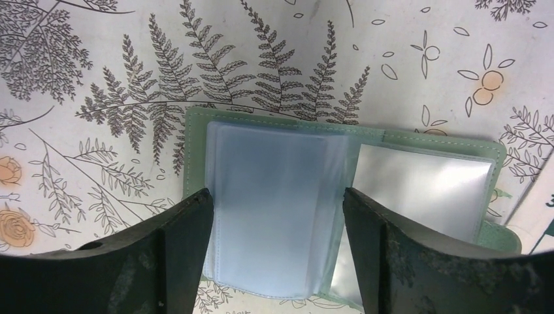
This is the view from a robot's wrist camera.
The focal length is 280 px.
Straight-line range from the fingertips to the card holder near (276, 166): 2.0 centimetres.
